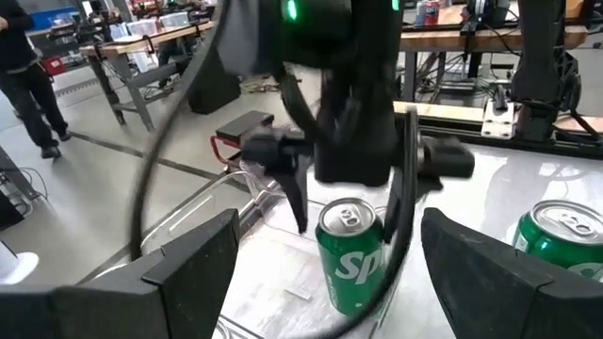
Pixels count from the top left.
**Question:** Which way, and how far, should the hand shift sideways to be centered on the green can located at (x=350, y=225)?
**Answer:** The TCP must translate sideways to align with the green can located at (x=350, y=225), by 32 mm to the right.

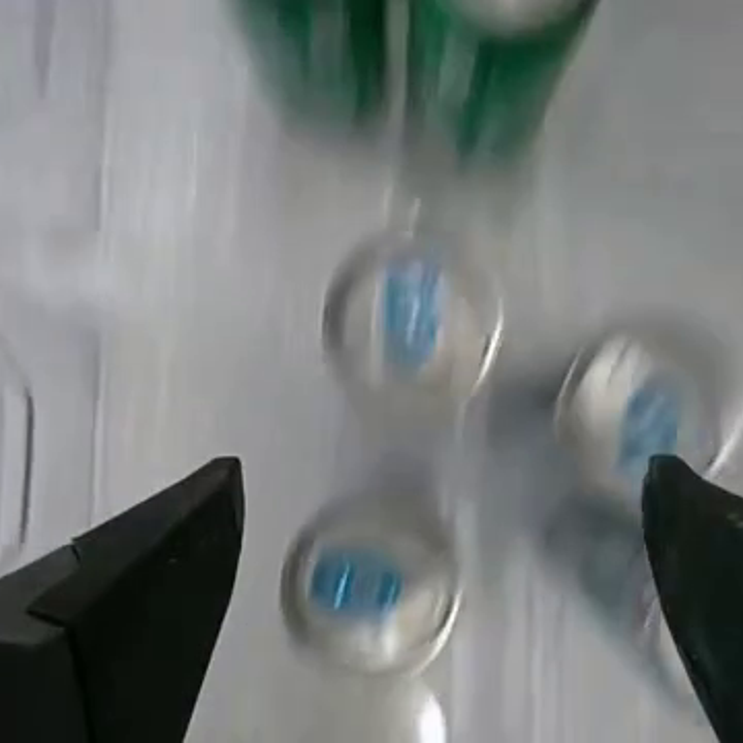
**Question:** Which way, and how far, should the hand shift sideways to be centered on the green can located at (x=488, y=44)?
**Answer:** The TCP must translate sideways to align with the green can located at (x=488, y=44), by 25 mm to the right.

